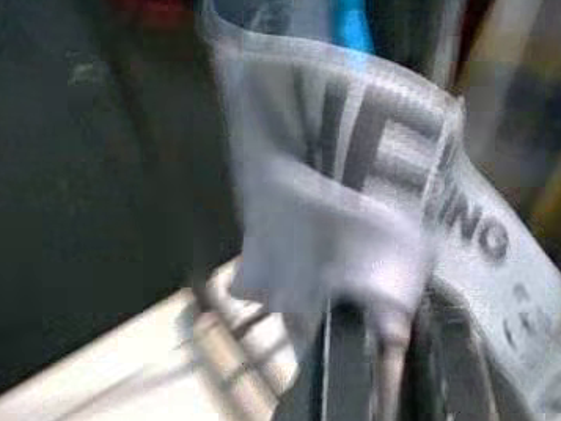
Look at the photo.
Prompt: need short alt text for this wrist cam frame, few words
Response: Blurry close-up of whitish material with dark lettering

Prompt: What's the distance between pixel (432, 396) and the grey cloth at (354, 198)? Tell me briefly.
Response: Around 3.2cm.

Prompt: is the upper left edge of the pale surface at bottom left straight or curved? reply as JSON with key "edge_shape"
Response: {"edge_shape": "straight"}

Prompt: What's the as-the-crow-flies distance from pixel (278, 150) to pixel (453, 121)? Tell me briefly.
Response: About 2.9cm, straight-line.

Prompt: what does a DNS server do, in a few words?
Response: Translates domain names to IP addresses

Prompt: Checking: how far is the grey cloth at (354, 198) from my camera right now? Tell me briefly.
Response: Looks like 9.4cm.

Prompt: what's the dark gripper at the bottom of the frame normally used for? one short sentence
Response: It's used to grab and hold objects.

